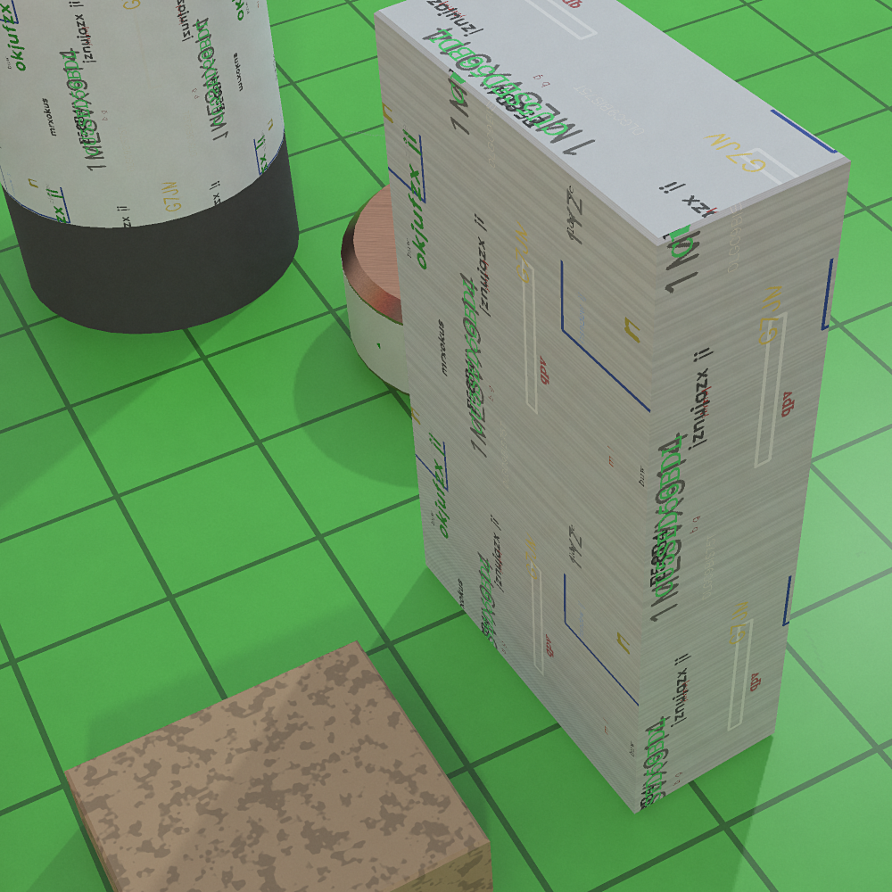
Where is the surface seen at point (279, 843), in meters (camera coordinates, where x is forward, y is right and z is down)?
(0.351, -0.035, 0.083)

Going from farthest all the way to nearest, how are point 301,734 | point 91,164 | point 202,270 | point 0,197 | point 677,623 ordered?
point 0,197 → point 202,270 → point 91,164 → point 301,734 → point 677,623

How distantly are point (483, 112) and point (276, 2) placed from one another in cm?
37.6

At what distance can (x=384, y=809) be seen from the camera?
35.5cm

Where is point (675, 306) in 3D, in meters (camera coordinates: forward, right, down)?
(0.276, 0.038, -0.023)

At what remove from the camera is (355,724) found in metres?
0.37

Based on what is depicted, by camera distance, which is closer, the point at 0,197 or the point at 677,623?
the point at 677,623

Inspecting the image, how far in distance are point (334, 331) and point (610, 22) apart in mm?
206

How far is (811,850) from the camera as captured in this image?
367 mm

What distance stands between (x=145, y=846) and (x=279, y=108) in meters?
0.24

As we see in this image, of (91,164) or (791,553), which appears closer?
(791,553)

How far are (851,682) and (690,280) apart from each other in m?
0.16

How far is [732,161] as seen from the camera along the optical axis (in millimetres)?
279

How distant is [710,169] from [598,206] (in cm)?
2.0

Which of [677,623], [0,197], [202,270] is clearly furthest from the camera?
[0,197]

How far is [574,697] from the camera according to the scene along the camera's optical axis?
0.38m

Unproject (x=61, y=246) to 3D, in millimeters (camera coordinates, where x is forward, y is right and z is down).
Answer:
(492, -113, -59)

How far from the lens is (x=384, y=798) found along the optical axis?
0.36m

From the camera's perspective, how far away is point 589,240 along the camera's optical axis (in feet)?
0.93

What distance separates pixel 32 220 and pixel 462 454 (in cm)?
18.3

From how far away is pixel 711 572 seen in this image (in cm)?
33.2

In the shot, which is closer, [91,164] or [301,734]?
[301,734]

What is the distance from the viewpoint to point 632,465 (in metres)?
0.30
